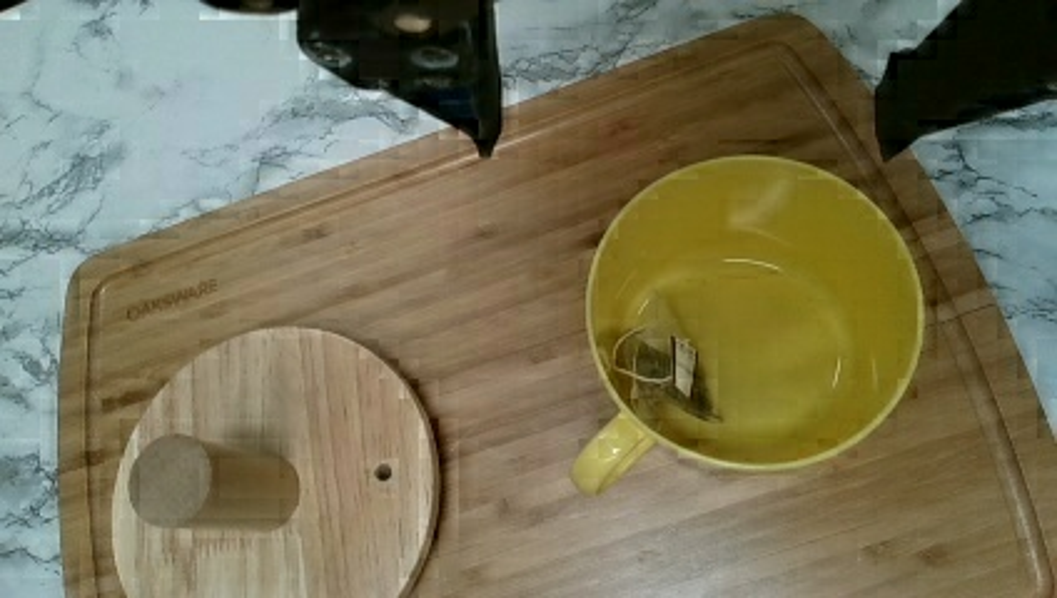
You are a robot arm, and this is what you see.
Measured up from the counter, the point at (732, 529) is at 17 millimeters.
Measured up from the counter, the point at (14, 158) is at 0 millimeters.
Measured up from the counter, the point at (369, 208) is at 17 millimeters.
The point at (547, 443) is 17 millimeters above the counter.
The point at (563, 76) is 0 millimeters above the counter.
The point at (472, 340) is 17 millimeters above the counter.
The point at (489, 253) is 17 millimeters above the counter.
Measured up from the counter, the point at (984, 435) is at 15 millimeters.
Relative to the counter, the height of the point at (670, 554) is 17 millimeters.
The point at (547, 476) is 17 millimeters above the counter.
